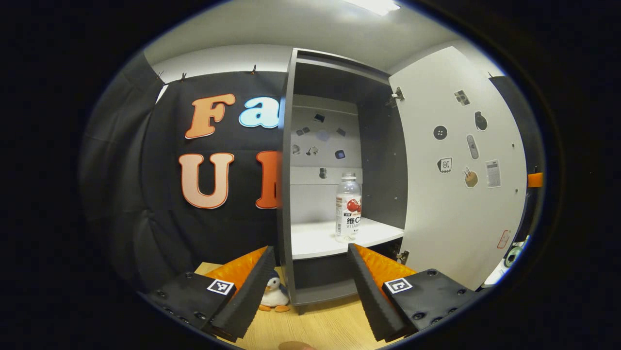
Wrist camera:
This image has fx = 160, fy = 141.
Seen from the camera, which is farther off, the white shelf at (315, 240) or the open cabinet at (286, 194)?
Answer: the white shelf
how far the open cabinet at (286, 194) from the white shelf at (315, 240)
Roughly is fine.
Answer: 7 inches
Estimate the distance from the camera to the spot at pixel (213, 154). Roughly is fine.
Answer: 25 inches
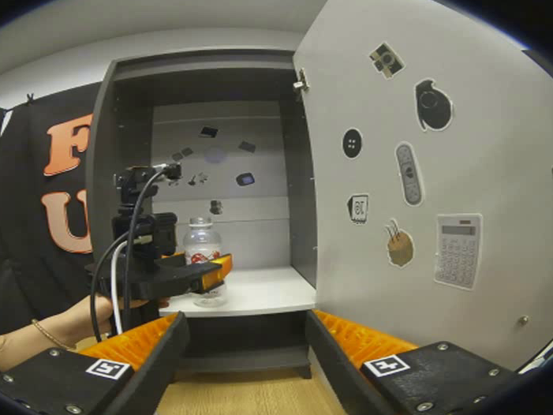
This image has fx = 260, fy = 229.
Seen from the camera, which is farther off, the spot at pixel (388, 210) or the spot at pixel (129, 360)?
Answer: the spot at pixel (388, 210)
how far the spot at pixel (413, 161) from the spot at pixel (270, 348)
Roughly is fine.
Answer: 24 inches
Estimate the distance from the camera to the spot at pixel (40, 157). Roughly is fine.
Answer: 29 inches
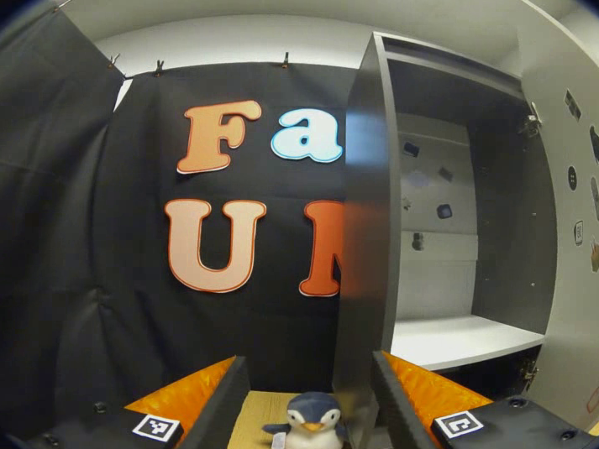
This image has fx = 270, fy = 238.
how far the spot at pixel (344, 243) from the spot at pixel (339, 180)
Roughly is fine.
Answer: 11 inches
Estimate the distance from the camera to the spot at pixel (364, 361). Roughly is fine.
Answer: 14 inches
